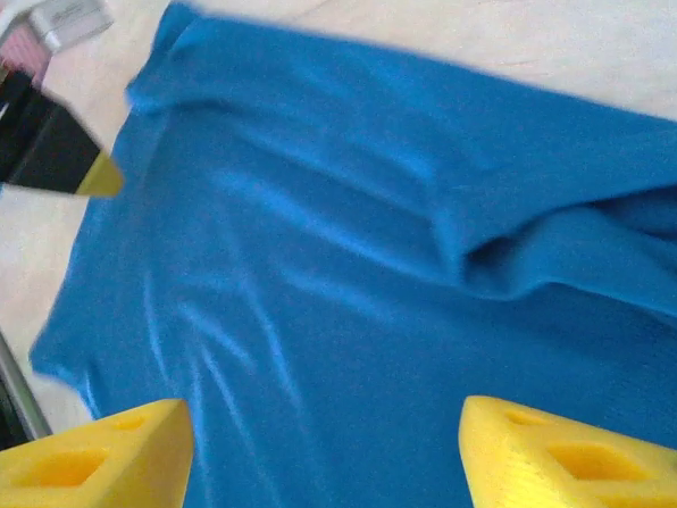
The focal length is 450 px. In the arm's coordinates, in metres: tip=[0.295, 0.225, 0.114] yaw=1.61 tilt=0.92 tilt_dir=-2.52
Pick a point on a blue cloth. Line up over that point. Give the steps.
Blue cloth: at (357, 238)
Spot straight below the gripper: (476, 401)
Gap right in the picture ≈ -0.050 m
Gap up in the picture ≈ 0.075 m
Picture right, in the arm's axes = (cos(yaw), sin(yaw)) = (cos(1.61), sin(1.61)) = (-0.039, 0.999)
Picture up, in the arm's axes = (-sin(yaw), cos(yaw)) = (-0.999, -0.039)
Move = gap right · picture right + gap up · picture up = -0.050 · (-0.039, 0.999) + 0.075 · (-0.999, -0.039) = (-0.073, -0.053) m
New position = tip + move = (0.295, 0.225) + (-0.073, -0.053) = (0.222, 0.172) m
Distance to move = √((-0.073)² + (-0.053)²) = 0.090 m
Lined up to begin with (within 0.02 m)? 0.090 ≥ 0.02, so no
